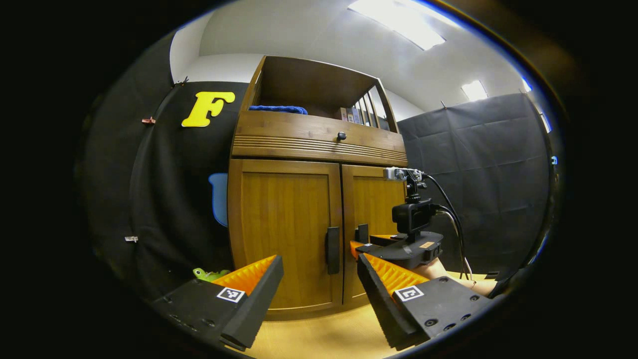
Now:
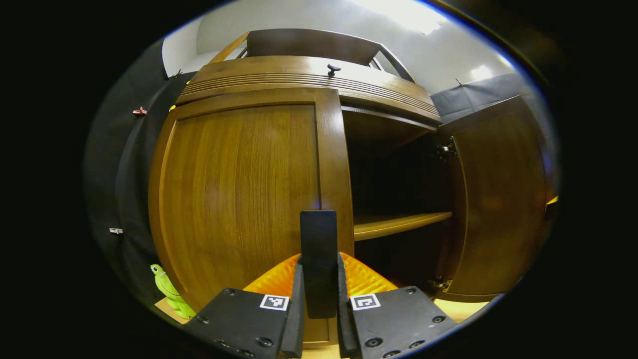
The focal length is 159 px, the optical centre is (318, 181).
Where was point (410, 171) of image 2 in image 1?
hidden
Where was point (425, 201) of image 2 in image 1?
hidden
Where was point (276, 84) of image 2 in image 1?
[306, 150]
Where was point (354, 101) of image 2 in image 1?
[350, 162]
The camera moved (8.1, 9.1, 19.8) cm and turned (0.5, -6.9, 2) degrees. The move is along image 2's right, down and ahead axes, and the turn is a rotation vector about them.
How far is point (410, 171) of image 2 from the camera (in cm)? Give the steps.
In image 1: hidden, so can't triangulate
Depth: about 40.1 cm
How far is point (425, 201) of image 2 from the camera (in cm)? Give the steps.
In image 1: hidden, so can't triangulate
Depth: about 34.1 cm
